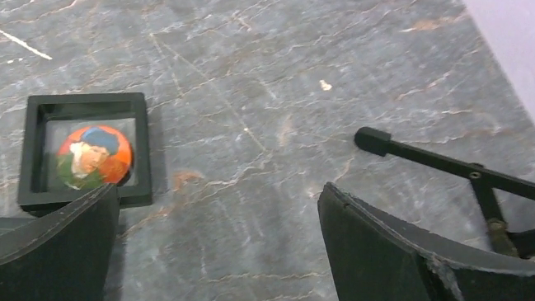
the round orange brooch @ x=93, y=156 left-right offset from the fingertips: left by 7.4cm
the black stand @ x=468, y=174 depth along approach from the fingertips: 3.4cm
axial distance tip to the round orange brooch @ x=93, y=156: 4.8cm
